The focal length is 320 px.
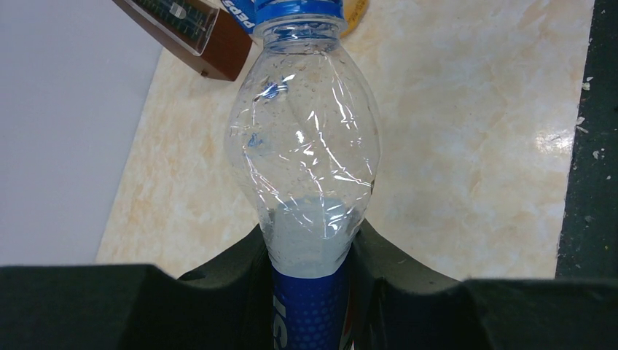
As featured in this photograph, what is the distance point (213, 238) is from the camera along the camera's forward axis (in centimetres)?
44.4

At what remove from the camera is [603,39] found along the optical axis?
0.834 ft

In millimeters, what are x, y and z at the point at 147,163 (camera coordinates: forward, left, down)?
(590, 314, -22)

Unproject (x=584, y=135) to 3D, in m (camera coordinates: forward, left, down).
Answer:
(0.245, -0.213, -0.031)

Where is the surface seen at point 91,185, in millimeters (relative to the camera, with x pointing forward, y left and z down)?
(597, 427, 20)

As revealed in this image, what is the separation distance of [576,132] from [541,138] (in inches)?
0.92

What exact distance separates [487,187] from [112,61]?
0.671 metres

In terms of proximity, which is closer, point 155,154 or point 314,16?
point 314,16

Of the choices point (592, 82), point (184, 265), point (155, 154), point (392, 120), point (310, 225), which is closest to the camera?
point (310, 225)

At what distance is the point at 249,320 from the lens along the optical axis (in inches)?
2.88

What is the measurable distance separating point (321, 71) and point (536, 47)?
0.282m

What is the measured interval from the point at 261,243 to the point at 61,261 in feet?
2.180

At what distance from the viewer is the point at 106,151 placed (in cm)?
61.2

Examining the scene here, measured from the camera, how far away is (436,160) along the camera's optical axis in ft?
0.989

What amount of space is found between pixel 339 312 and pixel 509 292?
0.078 metres

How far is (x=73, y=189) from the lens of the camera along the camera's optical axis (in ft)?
1.881

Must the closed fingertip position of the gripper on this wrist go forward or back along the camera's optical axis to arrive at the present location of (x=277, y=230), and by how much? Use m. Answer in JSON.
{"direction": "back", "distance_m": 0.058}

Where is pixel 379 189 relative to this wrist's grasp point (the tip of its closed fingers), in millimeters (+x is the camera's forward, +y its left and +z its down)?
(177, -67, -5)

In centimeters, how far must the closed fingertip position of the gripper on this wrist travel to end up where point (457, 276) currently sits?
18.4

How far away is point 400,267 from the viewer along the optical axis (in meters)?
0.081

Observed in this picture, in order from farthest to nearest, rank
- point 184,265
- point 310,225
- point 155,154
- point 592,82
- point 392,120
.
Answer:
point 155,154 > point 184,265 > point 392,120 > point 592,82 > point 310,225

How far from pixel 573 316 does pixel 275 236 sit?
71 millimetres

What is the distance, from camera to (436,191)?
295mm

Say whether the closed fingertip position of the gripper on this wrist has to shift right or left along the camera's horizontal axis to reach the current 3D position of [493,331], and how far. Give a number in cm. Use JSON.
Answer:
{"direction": "right", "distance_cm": 2.1}

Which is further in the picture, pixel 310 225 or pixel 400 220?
pixel 400 220

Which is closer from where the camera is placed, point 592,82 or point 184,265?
point 592,82

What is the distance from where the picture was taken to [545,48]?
0.898ft
